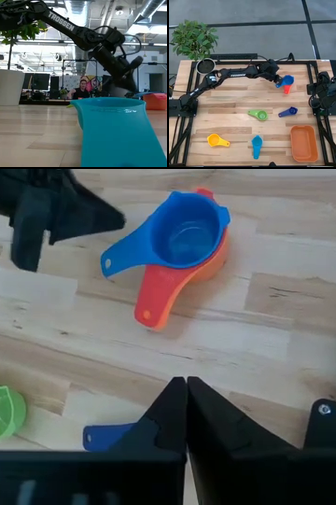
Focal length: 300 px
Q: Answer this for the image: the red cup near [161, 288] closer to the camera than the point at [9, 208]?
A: no
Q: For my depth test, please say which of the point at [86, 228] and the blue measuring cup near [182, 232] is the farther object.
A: the blue measuring cup near [182, 232]
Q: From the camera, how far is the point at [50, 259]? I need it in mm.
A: 419 mm
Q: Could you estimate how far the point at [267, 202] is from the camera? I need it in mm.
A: 347 mm
